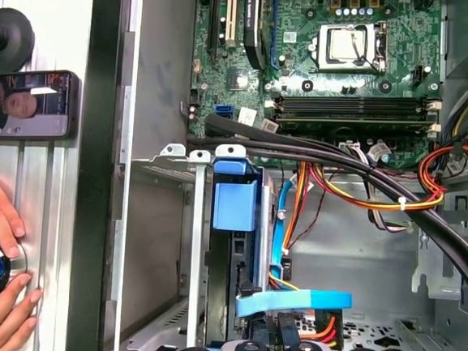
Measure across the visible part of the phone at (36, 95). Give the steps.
Real span ≈ 7.9 cm
Opposite edges: (36, 71), (36, 139)
Span in pixels = 139 - 71 = 68 px
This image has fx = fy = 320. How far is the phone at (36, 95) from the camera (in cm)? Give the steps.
Distance from the camera = focal length · real span / span in pixels = 320 · 7.9 / 68 = 37.2 cm
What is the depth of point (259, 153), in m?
0.248
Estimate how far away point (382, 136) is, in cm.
29.9
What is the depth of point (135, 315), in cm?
22.9
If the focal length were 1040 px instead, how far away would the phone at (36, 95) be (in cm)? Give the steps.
Distance from the camera = focal length · real span / span in pixels = 1040 · 7.9 / 68 = 120.8 cm
